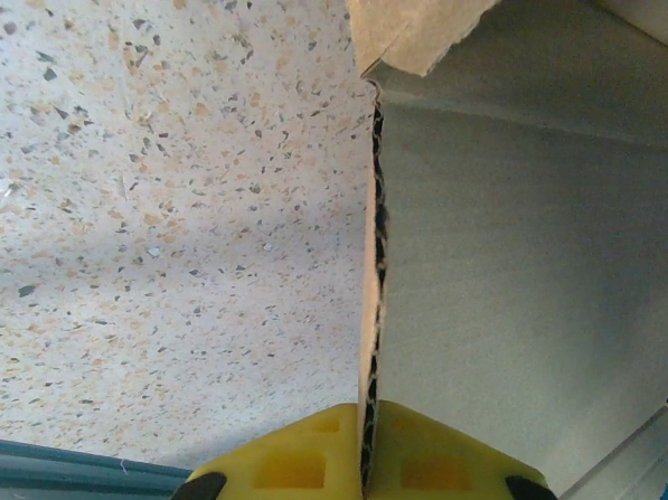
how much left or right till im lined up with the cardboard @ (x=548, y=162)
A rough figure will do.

Maybe 7 centimeters right.

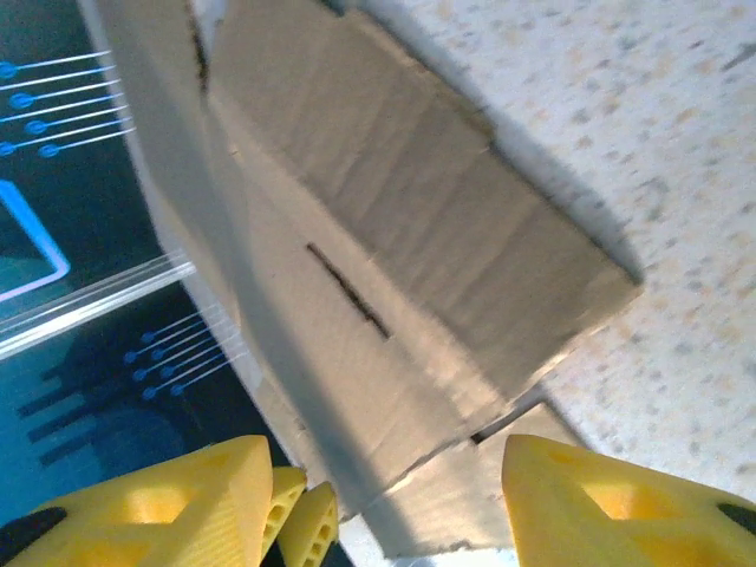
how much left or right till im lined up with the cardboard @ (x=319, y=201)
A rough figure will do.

Maybe 2 centimeters left.

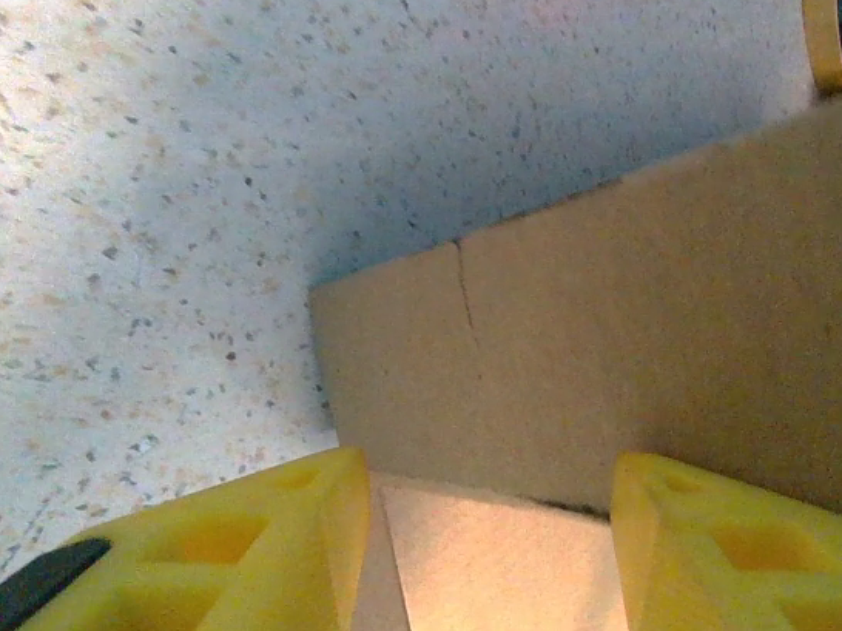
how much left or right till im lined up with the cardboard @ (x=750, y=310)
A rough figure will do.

Maybe 3 centimeters right.

